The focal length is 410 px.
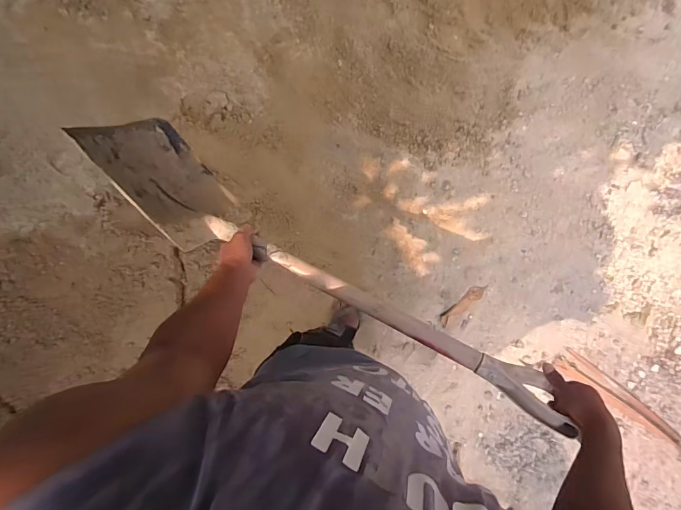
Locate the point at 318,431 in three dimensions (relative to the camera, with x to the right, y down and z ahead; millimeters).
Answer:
(-15, 124, 285)

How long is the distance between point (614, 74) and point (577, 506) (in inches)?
70.48

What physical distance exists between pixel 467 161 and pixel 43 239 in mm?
1483

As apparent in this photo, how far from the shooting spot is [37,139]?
1266mm

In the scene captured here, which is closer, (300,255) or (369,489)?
(369,489)

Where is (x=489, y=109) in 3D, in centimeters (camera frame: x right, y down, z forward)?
(58.5, -57.3, 159.9)

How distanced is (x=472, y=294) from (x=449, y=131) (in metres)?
0.632

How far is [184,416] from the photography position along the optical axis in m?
0.249

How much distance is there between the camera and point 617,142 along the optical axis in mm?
1634

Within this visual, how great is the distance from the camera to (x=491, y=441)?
4.902 feet

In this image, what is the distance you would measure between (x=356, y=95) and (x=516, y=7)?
776 mm

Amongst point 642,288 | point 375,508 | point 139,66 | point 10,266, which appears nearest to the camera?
point 375,508

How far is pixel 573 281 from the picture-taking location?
1553mm

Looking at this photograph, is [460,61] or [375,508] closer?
[375,508]

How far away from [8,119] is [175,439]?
1516 mm

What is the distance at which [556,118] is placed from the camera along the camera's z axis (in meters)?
1.646

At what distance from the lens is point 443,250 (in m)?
1.561

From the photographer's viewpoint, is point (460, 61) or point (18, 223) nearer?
point (18, 223)

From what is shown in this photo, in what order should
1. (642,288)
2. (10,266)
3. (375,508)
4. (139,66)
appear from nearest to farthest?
(375,508) → (10,266) → (139,66) → (642,288)

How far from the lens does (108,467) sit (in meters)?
0.196

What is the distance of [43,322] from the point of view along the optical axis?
1253 millimetres

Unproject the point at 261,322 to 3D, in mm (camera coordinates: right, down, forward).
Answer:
(-281, 240, 1453)

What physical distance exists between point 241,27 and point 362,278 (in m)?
1.024
